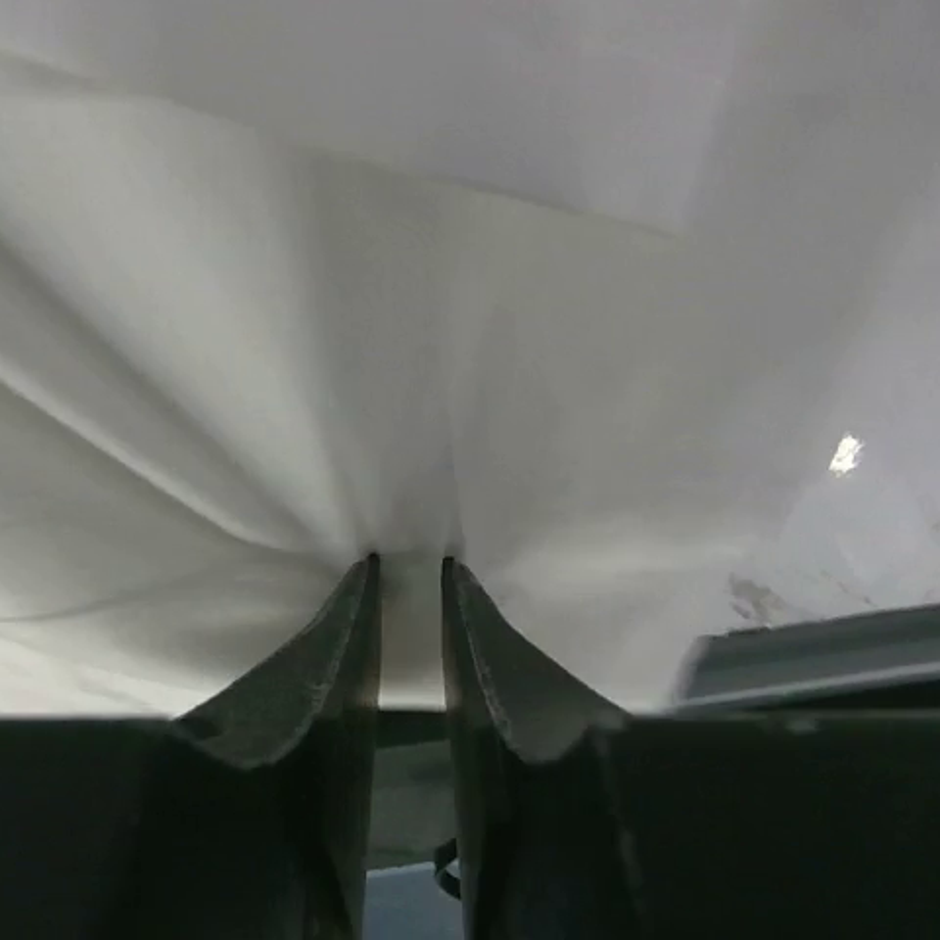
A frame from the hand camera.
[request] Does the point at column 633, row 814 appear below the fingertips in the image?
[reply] yes
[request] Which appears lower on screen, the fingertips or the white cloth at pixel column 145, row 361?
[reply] the fingertips
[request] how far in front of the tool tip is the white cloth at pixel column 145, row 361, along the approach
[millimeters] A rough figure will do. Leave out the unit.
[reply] 6
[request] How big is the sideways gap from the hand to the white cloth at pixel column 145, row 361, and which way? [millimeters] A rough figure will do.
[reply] 39 left
